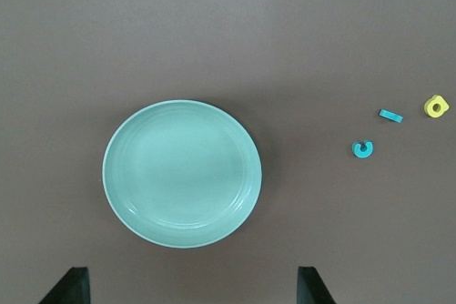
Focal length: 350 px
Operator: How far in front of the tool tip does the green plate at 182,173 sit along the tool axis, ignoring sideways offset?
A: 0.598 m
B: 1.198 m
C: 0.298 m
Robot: C: 0.298 m
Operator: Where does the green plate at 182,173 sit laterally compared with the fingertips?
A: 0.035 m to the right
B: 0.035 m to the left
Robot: B: 0.035 m to the left
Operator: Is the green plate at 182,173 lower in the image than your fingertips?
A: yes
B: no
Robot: B: no
